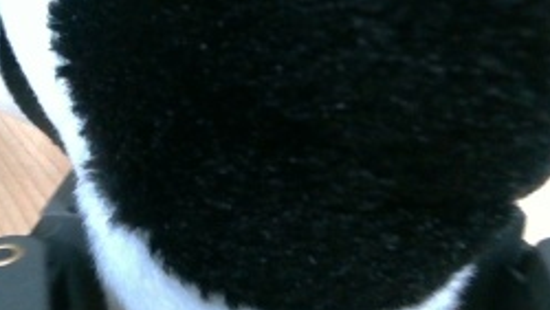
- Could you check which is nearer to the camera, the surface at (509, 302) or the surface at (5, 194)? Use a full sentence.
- Comparing the surface at (509, 302) with the surface at (5, 194), the nearer to the camera is the surface at (509, 302).
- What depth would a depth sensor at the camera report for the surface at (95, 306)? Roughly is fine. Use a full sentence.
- Looking through the camera, the surface at (95, 306) is about 8 cm away.
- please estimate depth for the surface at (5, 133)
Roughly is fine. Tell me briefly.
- The scene depth at the surface at (5, 133) is 24 cm.
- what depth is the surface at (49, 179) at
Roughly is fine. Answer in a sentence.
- The camera's distance to the surface at (49, 179) comes out to 22 cm.
